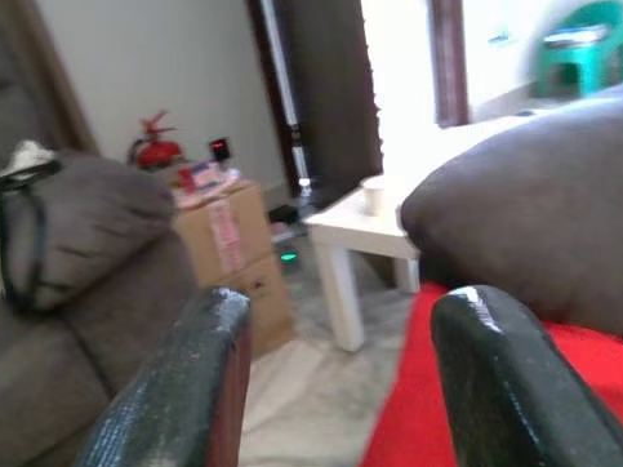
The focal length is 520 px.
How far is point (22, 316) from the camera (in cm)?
80.0
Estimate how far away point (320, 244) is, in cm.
109.2
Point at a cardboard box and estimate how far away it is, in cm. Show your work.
Location: (226, 234)
Edge pixels: (211, 202), (245, 267)
Apparent size = √((245 - 211)² + (267 - 202)²) = 73 px
Physical size ≈ 16.7 cm
Distance = focal length · physical size / apparent size = 520 · 16.7 / 73 = 119.0 cm
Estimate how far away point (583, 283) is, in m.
0.462
